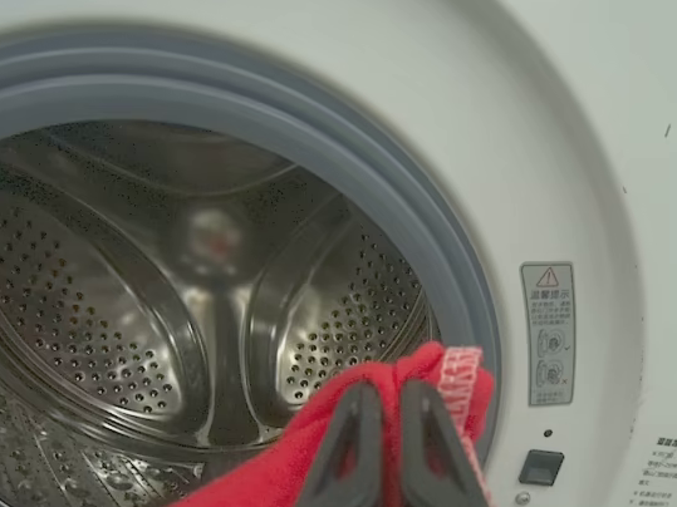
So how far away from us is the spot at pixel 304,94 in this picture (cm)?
24.5 cm

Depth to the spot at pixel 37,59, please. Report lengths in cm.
23.0 cm

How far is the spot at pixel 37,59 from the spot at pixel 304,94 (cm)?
9.6 cm

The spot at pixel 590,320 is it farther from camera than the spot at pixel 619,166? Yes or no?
Yes

